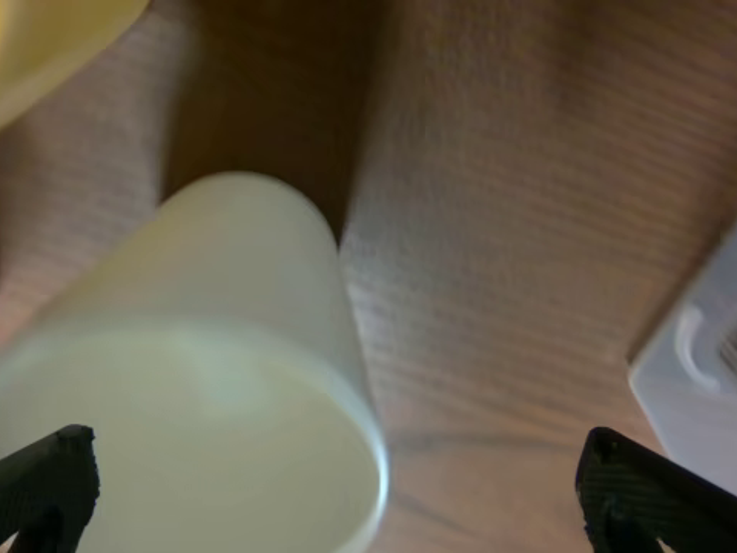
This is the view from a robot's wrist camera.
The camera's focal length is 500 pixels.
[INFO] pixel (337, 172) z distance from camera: 0.14 metres
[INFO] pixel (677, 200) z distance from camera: 0.15 metres
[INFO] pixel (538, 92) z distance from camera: 0.13 metres
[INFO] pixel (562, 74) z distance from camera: 0.13 metres
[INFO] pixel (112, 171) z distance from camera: 0.14 metres
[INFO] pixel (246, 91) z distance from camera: 0.13 metres
